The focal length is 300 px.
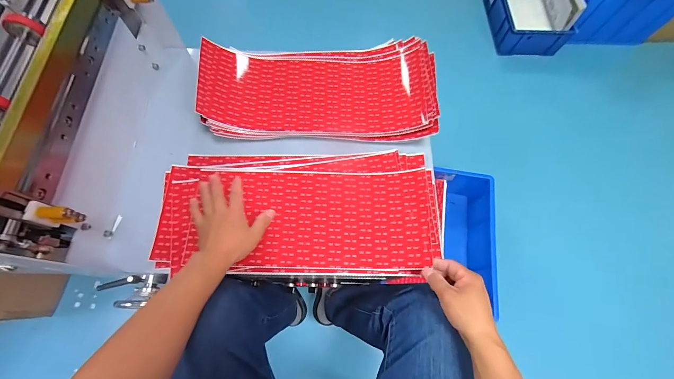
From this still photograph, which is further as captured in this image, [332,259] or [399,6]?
[399,6]

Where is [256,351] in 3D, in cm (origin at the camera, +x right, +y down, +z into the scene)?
(-12.2, 24.6, 44.8)

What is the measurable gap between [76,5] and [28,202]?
28.9cm

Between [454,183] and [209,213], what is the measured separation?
1036 millimetres

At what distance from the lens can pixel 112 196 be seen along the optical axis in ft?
1.796

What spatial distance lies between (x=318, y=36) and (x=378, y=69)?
4.133 ft

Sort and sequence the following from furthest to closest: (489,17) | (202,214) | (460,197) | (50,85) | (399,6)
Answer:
1. (399,6)
2. (489,17)
3. (460,197)
4. (202,214)
5. (50,85)

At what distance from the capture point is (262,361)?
1.493 feet

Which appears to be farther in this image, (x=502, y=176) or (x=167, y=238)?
(x=502, y=176)

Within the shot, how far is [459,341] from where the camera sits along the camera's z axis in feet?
1.437

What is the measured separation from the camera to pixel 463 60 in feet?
5.348

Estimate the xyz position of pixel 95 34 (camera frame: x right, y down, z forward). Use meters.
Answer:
(-0.379, -0.244, 0.464)

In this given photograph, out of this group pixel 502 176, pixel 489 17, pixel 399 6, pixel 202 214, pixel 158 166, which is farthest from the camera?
pixel 502 176

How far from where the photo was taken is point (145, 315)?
328mm

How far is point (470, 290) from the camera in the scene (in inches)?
16.58

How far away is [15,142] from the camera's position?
0.330 m

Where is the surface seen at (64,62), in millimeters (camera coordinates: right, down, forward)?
(-372, -173, 403)

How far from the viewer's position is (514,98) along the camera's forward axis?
1651 mm

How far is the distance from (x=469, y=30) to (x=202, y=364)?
1.817 metres

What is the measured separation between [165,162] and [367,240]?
0.490m

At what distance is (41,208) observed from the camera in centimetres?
34.5

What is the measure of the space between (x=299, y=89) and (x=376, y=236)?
1.101 ft

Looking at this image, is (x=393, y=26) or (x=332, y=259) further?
(x=393, y=26)
